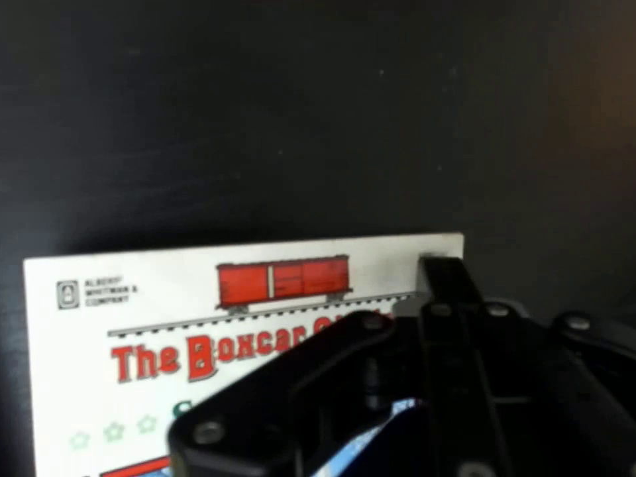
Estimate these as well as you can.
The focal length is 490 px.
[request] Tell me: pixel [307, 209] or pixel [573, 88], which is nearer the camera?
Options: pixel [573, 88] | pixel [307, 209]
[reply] pixel [307, 209]
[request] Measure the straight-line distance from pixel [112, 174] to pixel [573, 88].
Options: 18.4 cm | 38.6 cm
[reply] 18.4 cm
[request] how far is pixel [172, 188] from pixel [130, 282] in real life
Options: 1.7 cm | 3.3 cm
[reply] 3.3 cm
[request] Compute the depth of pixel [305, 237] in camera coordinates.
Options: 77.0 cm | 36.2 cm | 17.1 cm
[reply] 17.1 cm
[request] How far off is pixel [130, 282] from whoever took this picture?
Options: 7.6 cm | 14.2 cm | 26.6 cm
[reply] 14.2 cm
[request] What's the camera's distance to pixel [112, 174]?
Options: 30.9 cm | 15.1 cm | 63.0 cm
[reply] 15.1 cm
